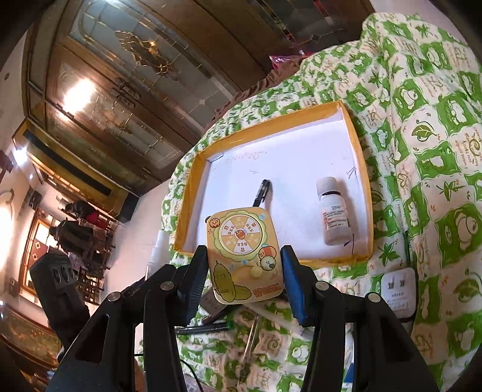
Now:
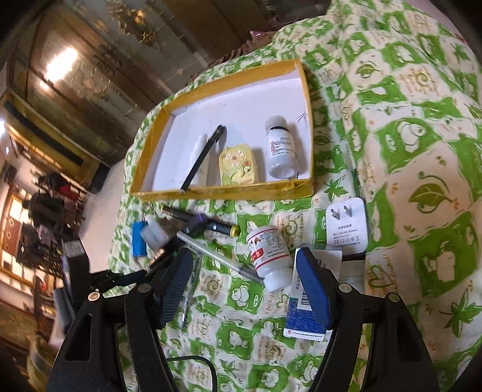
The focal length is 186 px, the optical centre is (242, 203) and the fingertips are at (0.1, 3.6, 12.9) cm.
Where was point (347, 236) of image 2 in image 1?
[398, 303]
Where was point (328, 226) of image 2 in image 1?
[383, 293]
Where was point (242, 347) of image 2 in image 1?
out of view
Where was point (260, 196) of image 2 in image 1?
[318, 265]
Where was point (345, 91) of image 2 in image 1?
[400, 152]
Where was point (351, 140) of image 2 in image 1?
[408, 211]
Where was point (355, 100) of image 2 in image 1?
[414, 171]
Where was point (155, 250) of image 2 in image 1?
[210, 312]
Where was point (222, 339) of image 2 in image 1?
[282, 389]
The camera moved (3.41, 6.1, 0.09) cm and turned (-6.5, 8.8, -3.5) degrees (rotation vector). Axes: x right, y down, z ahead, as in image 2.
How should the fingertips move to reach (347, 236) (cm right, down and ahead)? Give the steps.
Same point in image 1: (398, 303)
Lens distortion: too large to triangulate
Depth by eye ≈ 14.0 cm
Right of the camera ≈ 9.1 cm
Down from the camera ≈ 2.8 cm
From the fingertips = (right, down, depth) − fingertips = (9.1, 2.8, 14.0) − (0.1, 3.6, 12.9) = (9.0, -0.8, 1.1) cm
Would the fingertips close on that exact spot? no
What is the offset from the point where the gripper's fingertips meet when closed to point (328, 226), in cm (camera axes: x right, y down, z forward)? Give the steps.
Same point in image 1: (383, 293)
Lens distortion: too large to triangulate
Depth by eye ≈ 15.8 cm
Right of the camera ≈ 8.0 cm
Down from the camera ≈ 2.1 cm
From the fingertips = (right, down, depth) − fingertips = (8.0, 2.1, 15.8) − (0.1, 3.6, 12.9) = (7.9, -1.5, 2.9) cm
Would the fingertips close on that exact spot? no
